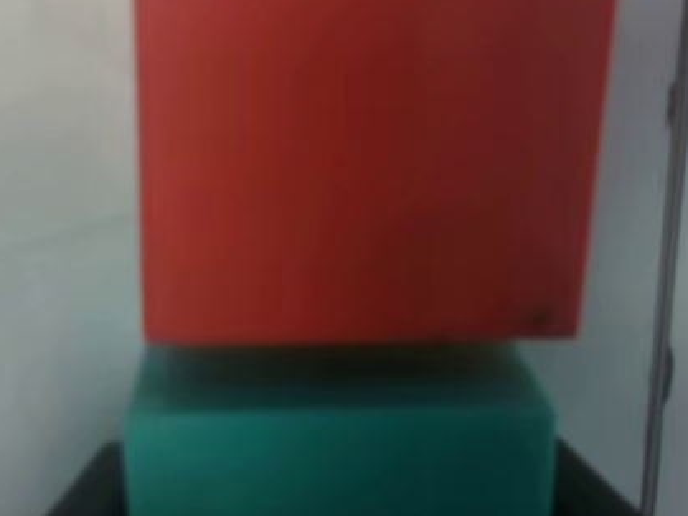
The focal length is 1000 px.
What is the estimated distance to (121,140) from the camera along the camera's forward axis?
11.7 centimetres

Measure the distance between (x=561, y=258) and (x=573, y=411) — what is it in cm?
5.4

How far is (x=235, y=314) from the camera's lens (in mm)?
86

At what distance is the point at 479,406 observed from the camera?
0.313ft

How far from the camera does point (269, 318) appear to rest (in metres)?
0.087

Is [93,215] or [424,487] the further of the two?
[93,215]

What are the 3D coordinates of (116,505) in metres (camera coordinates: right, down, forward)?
(-0.023, 0.025, 0.101)

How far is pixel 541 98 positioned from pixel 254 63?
0.081 feet

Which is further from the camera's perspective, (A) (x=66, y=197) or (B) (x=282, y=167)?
(A) (x=66, y=197)

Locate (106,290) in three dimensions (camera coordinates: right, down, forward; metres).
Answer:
(-0.029, 0.004, 0.123)

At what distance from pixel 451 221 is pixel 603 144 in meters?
0.048

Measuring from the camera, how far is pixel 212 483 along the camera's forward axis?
0.306ft

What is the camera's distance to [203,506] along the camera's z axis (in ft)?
0.308

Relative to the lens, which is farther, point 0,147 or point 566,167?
point 0,147

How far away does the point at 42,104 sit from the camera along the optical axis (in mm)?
114

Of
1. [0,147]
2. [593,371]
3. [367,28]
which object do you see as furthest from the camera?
[593,371]

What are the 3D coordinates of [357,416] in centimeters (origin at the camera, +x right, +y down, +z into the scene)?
(0.1, 1.5, 9.3)

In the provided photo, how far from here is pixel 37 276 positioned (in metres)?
0.120

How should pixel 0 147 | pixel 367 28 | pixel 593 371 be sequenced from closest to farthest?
1. pixel 367 28
2. pixel 0 147
3. pixel 593 371

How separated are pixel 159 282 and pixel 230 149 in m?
0.013

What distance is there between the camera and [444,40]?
0.083m

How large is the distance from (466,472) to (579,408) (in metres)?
0.047
